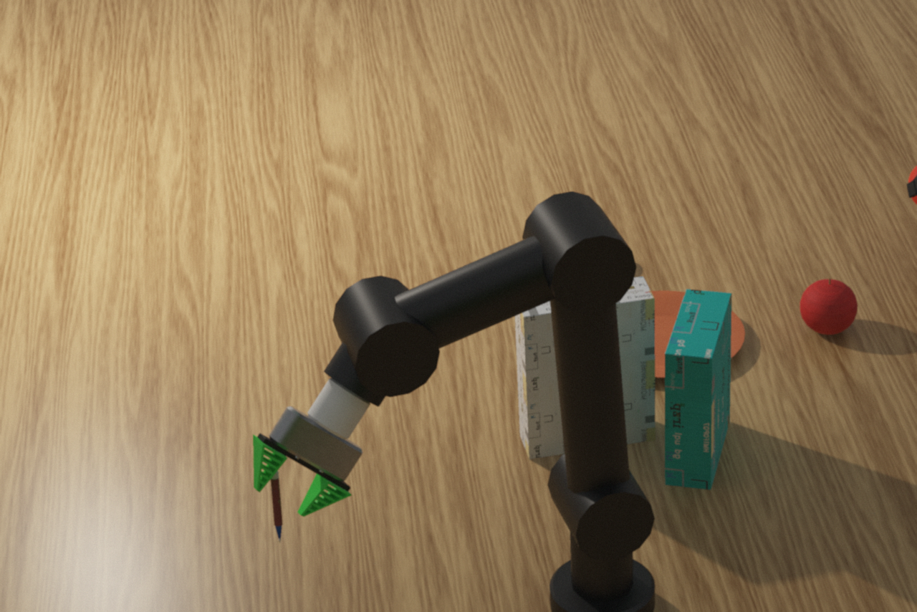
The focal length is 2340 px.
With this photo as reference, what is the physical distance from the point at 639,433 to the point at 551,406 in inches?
5.24

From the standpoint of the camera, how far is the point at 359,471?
306.0cm

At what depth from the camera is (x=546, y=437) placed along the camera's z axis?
305.1cm

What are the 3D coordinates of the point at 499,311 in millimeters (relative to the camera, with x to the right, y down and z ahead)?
(45, 6, 2534)

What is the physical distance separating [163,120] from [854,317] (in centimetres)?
129.8

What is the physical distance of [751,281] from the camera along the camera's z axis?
3.42 m

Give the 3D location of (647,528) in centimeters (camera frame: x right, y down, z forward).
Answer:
(21.7, 25.6, 269.2)

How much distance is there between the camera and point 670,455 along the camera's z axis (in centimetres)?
297.4

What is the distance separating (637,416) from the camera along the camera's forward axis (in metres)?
3.06

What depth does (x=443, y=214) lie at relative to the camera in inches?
142.88

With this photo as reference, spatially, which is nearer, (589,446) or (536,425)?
(589,446)

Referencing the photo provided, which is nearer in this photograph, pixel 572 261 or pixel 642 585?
pixel 572 261

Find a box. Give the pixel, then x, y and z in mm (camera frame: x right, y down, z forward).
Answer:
(698, 388), at (298, 103, 2911)

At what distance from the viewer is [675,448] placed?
296.7cm

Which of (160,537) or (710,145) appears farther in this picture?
(710,145)

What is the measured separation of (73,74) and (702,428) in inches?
64.30

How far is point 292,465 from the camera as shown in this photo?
3.08 metres

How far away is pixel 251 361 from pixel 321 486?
0.73 meters
